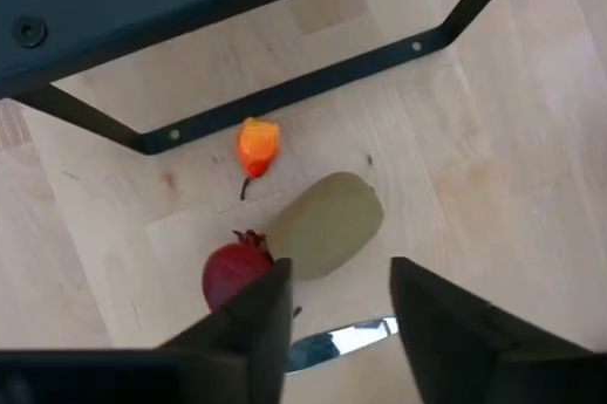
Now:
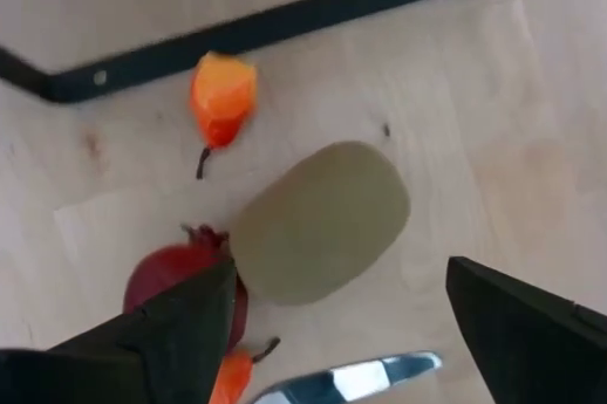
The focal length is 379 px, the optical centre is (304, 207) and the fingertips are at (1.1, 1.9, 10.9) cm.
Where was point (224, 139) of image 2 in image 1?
[259, 173]
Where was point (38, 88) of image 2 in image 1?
[138, 145]
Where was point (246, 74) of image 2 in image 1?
[273, 130]
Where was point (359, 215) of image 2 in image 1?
[350, 220]
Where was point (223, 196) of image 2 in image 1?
[259, 210]
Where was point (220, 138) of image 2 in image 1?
[256, 172]
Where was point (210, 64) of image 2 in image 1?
[250, 125]
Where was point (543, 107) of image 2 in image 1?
[481, 139]
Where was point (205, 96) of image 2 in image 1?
[247, 145]
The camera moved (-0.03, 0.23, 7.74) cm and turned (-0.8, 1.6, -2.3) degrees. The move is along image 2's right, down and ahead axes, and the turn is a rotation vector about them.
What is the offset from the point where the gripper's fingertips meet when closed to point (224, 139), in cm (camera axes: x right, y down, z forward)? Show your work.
Same point in image 1: (259, 173)
Lens distortion: small
Without the rotation = (259, 173) rotated by (0.8, -1.6, 2.3) degrees = (250, 166)
Shift in y = 166 - 139 = 27 px
Pixels from centre = 166 - 207 = -41 px
Depth = (focal length * move down - pixels from centre * move ahead) / shift = (379 * 0.23 - (-41) * 7.74) / 27 = (87.17 - (-317.34)) / 27 = 404.51 / 27 = 15.0 cm
Right of the camera = (x - centre x) * depth / focal length = (224 - 304) * 15.0 / 379 = -3.2 cm
Down from the camera = (y - centre y) * depth / focal length = (139 - 207) * 15.0 / 379 = -2.7 cm
From the fingertips = (right, down, depth) - fingertips = (-3.2, -2.7, 15.0) - (1.1, 1.9, 10.9) = (-4.3, -4.6, 4.1) cm
Between the fingers? no
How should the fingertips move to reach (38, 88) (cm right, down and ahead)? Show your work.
Same point in image 1: (138, 145)
Lens distortion: small
Without the rotation = (138, 145) rotated by (0.8, -1.6, 2.3) degrees = (128, 132)
Shift in x = 128 - 38 = 90 px
Pixels from centre = 128 - 304 = -176 px
Depth = (focal length * move right - pixels from centre * move ahead) / shift = (379 * (-0.03) - (-176) * 7.74) / 90 = (-11.37 - (-1362.24)) / 90 = 1350.87 / 90 = 15.0 cm
Right of the camera ≈ -10.7 cm
Down from the camera ≈ -4.8 cm
From the fingertips = (right, down, depth) - fingertips = (-10.7, -4.8, 15.0) - (1.1, 1.9, 10.9) = (-11.8, -6.7, 4.1) cm
Between the fingers? no
